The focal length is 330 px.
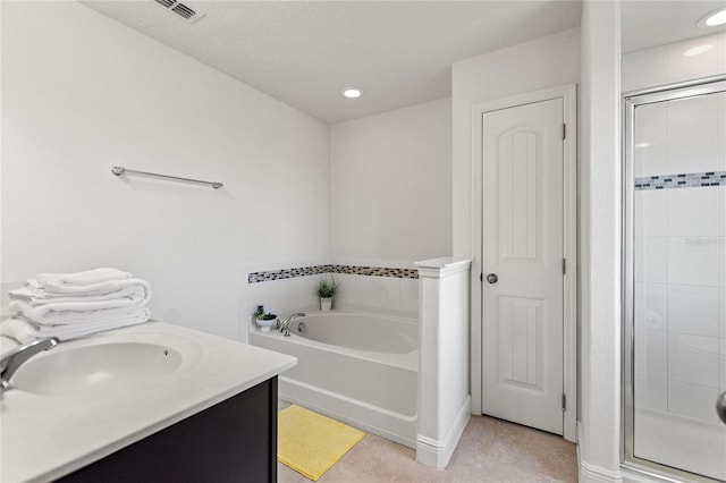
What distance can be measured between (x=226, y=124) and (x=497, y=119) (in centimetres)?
188

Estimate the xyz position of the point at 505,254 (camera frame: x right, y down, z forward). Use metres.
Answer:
(0.89, 0.08, 2.08)

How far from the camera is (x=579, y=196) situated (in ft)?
6.13

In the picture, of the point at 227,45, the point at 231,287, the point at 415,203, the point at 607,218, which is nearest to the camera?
the point at 607,218

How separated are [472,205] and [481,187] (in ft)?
0.42

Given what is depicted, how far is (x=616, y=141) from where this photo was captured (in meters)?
1.42

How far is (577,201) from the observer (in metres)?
1.87

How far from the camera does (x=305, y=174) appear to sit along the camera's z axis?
125 inches

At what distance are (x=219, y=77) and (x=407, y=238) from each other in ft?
6.34

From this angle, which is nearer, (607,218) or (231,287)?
(607,218)

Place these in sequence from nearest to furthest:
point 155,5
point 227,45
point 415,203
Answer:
point 155,5
point 227,45
point 415,203

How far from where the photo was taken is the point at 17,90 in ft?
4.88

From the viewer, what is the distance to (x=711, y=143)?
1505 millimetres

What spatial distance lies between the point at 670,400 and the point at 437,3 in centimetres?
225

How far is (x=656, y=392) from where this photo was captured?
1.56 metres

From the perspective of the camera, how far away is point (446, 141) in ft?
9.12

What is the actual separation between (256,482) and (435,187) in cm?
241

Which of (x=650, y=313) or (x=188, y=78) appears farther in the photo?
(x=188, y=78)

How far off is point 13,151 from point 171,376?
1416 millimetres

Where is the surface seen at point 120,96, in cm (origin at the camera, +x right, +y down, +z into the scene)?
(-135, -80, 184)

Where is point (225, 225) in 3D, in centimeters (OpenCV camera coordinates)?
(-100, -12, 241)

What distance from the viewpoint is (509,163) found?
207 centimetres

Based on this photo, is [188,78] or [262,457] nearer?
[262,457]
